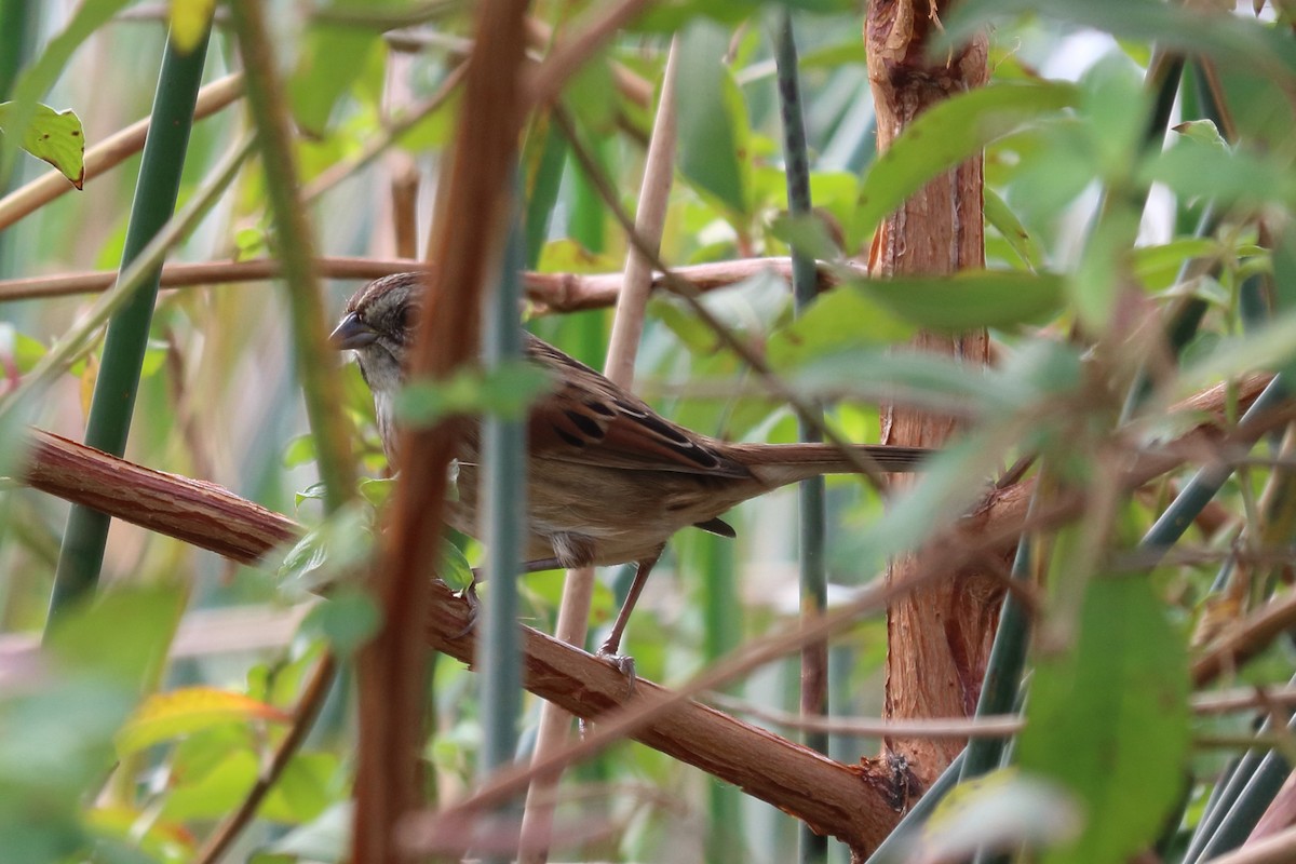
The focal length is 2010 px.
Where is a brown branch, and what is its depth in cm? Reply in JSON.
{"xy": [157, 499], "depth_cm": 49.0}
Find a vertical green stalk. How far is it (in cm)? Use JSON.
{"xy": [129, 315], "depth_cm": 46.3}
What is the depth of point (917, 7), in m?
0.533
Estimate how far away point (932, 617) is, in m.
0.543
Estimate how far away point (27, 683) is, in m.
0.291
